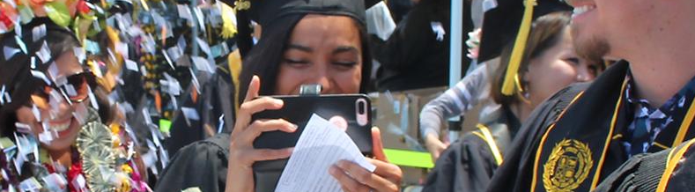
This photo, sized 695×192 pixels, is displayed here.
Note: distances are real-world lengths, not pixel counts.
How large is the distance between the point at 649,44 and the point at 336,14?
96 cm

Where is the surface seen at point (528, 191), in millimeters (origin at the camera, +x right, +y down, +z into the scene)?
(337, 179, 2692)

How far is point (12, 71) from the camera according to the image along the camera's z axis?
4.19 metres

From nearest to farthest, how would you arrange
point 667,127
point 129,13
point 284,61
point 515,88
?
point 667,127 < point 284,61 < point 515,88 < point 129,13

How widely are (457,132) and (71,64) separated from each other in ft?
10.3

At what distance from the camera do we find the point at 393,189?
9.22 feet

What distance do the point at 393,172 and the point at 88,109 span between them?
1616 mm

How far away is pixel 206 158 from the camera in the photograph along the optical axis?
10.7 feet

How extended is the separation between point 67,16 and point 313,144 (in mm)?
1767

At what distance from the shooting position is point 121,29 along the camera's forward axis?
7.37 m

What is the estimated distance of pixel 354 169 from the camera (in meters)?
2.76

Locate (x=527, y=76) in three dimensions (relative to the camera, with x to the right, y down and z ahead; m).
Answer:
(0.57, -0.07, 4.60)

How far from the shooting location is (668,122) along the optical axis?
257cm

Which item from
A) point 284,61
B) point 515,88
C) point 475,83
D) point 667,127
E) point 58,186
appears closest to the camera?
point 667,127

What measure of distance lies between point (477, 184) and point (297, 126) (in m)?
1.08

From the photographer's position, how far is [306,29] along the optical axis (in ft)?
10.8

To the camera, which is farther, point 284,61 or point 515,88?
point 515,88

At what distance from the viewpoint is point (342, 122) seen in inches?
112

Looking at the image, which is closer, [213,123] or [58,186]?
[58,186]

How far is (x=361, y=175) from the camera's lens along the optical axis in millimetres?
2755

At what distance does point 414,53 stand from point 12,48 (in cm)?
465

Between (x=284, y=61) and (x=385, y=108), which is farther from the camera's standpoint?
(x=385, y=108)

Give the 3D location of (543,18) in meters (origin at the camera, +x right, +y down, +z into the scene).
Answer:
(0.62, -0.25, 4.56)
